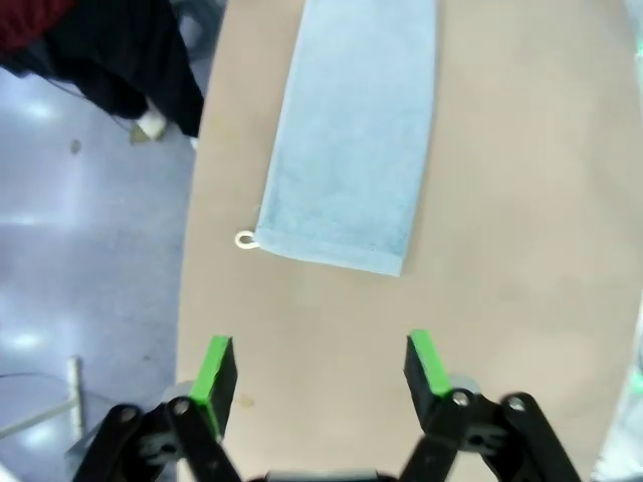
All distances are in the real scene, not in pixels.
As the crow flies, pixel (349, 274) to pixel (562, 208) is twenty-six centimetres.
As the crow flies, pixel (500, 82) to pixel (175, 90) is eighty-five centimetres.
As the crow flies, pixel (381, 396) to pixel (533, 79) is forty-two centimetres.
Seen from the camera, pixel (175, 90) lies at a depth of ninety centimetres.
When pixel (59, 104) and pixel (349, 274) are compared by distance to the camera, the closer is pixel (349, 274).
